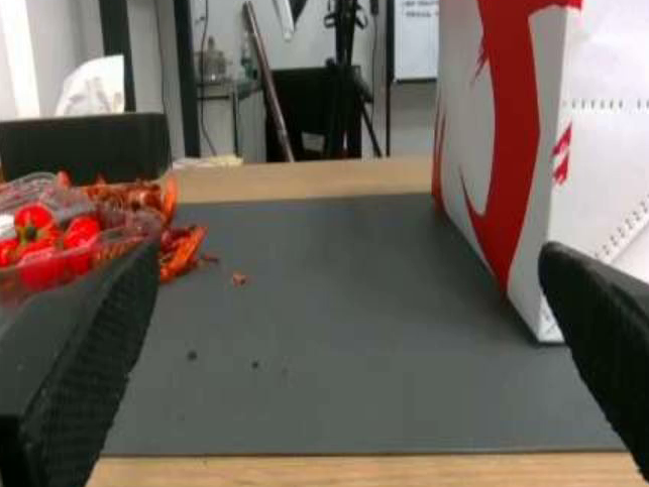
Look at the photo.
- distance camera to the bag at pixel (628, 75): 22.0 centimeters
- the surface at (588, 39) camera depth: 21.8 centimeters
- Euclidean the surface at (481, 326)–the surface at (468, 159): 10.7 centimeters
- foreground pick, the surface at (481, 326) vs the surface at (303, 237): the surface at (481, 326)
